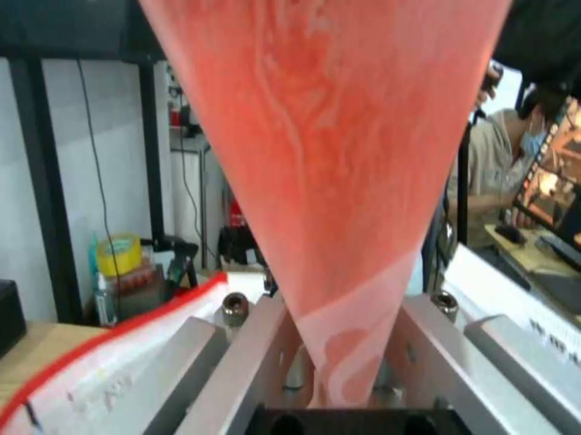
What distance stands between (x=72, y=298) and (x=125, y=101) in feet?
1.781

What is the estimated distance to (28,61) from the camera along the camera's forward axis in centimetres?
61.4

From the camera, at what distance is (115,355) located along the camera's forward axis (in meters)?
0.213

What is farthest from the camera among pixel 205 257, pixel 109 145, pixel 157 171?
pixel 205 257

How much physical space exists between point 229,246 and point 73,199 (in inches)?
51.12

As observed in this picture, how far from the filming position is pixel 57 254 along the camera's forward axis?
0.739 m

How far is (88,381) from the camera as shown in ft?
0.653

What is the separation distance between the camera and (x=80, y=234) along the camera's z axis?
2.866ft

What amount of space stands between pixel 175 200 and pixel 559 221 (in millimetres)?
1693

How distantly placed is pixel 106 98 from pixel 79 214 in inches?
11.69

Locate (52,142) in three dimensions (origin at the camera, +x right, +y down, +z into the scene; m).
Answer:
(-0.574, -0.136, 0.697)

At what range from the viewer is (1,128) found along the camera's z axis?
0.660 metres

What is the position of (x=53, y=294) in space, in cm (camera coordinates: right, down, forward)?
(-63.2, 15.1, 77.1)

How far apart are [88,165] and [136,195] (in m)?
0.310

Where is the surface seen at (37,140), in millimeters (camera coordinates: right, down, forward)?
(-569, -131, 651)

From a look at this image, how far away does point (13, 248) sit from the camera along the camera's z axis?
70.4 cm

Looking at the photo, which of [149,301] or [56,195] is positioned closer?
[56,195]

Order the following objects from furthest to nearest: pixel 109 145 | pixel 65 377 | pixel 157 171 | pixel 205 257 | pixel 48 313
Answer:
pixel 205 257 > pixel 157 171 > pixel 109 145 > pixel 48 313 > pixel 65 377

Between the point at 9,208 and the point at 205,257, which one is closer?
the point at 9,208

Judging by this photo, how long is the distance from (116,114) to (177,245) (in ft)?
1.538

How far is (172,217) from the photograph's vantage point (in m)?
1.565

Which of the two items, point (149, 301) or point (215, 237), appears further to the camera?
point (215, 237)

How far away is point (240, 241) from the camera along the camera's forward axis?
217.9 centimetres
